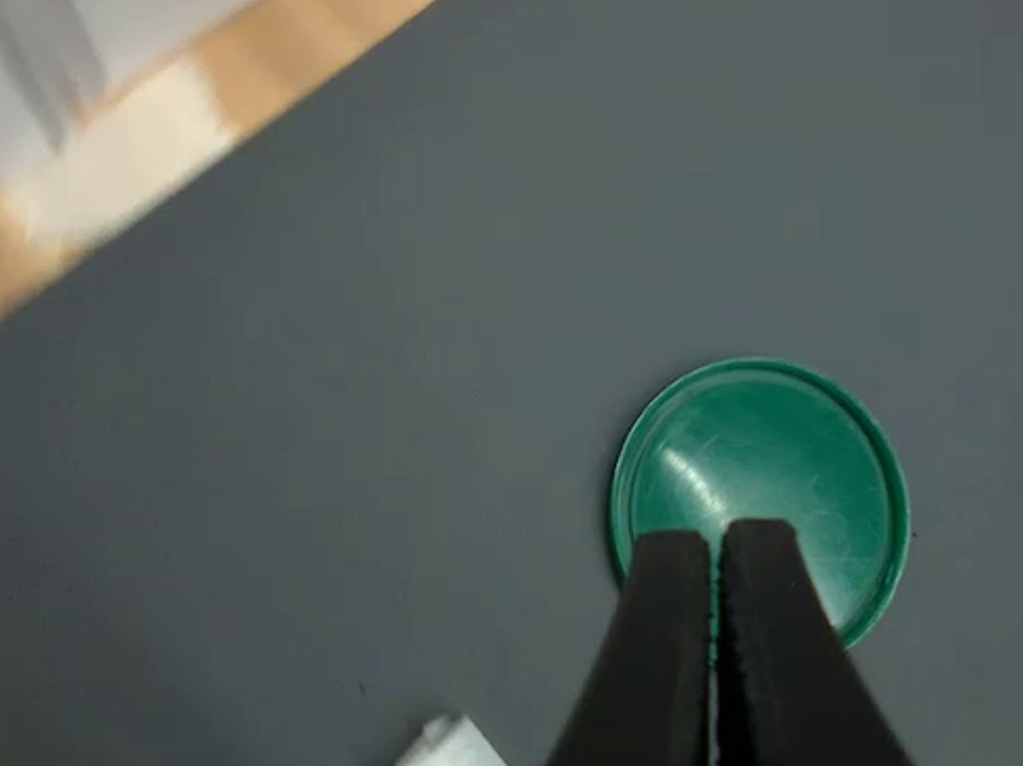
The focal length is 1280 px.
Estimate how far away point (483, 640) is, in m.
0.337
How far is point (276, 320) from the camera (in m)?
0.349
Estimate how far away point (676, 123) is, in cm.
39.3
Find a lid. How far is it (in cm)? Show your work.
Location: (778, 439)
Edge pixels: (621, 447), (909, 532)
Size in the image = √((909 − 621)² + (532 − 447)²) = 300 px
Real size ≈ 8.7 cm
Distance = focal length × real size ÷ size in the image = 1280 × 8.7 ÷ 300 = 37.1 cm
